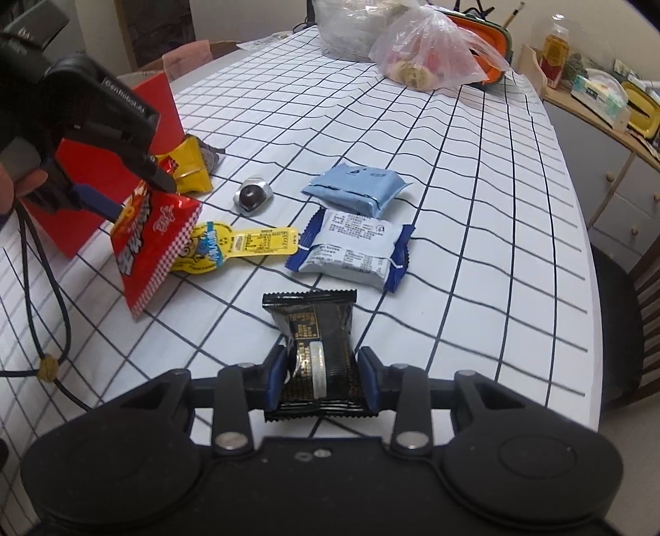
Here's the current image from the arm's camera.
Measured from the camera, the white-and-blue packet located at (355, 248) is 21.3 centimetres away.
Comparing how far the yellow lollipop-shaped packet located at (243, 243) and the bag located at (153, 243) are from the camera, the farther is the yellow lollipop-shaped packet.
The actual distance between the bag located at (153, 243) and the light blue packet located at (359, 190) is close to 16.4 centimetres.
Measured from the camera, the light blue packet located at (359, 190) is 24.4 centimetres away.
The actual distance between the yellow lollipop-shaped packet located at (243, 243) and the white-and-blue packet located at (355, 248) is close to 8.4 centimetres.
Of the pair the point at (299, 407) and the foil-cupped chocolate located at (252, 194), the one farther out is the foil-cupped chocolate located at (252, 194).
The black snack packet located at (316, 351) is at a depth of 13.9 centimetres.
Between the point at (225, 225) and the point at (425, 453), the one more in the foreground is the point at (425, 453).
